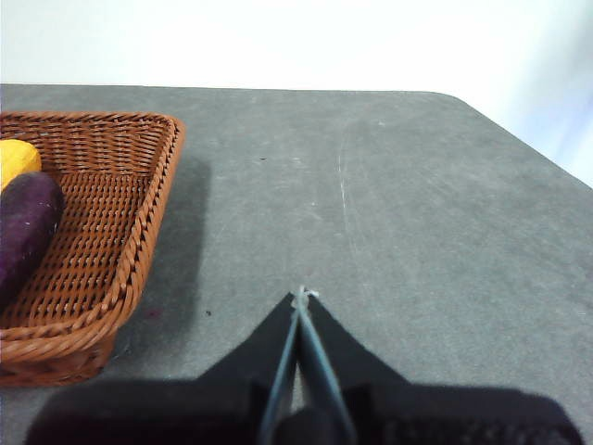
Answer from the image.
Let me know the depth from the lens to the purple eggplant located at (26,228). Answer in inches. Around 10.7 in.
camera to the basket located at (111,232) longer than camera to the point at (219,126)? No.
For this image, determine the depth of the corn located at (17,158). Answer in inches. The camera is 13.5 in from the corn located at (17,158).
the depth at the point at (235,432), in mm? Around 53 mm.
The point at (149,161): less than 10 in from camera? No.
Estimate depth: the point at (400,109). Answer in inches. It's 27.4 in away.
